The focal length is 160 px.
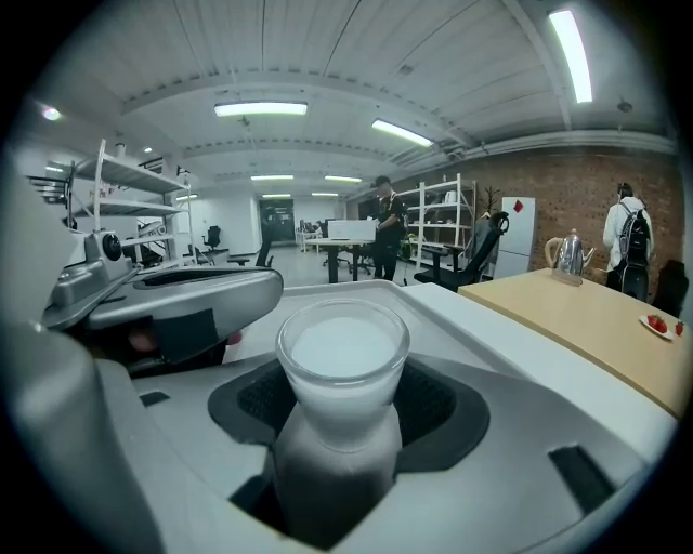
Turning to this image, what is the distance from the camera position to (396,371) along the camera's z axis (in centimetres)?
8.0

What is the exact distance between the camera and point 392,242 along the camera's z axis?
6.843ft

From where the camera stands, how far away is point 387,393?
0.265ft

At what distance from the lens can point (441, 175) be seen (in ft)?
10.497

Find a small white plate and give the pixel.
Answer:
(664,335)

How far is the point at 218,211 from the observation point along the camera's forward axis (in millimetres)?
4904

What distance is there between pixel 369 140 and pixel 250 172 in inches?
143.99

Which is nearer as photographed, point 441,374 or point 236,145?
point 441,374

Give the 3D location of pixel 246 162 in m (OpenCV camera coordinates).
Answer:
(-2.627, -2.897, 3.402)

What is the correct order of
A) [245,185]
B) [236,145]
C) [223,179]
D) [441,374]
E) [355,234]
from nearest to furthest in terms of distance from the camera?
[441,374] < [355,234] < [236,145] < [223,179] < [245,185]

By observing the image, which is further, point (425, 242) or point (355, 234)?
point (425, 242)

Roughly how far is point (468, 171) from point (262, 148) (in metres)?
4.269

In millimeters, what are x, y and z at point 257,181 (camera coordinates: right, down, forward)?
(-3231, -3328, 5015)

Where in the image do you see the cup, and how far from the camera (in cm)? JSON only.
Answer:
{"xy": [342, 363], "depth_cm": 8.0}

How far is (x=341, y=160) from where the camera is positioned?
3912 millimetres

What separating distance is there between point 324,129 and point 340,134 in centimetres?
37.0

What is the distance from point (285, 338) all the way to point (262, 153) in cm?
454.8

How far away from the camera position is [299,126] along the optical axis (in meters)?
2.278

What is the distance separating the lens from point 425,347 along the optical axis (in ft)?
0.534
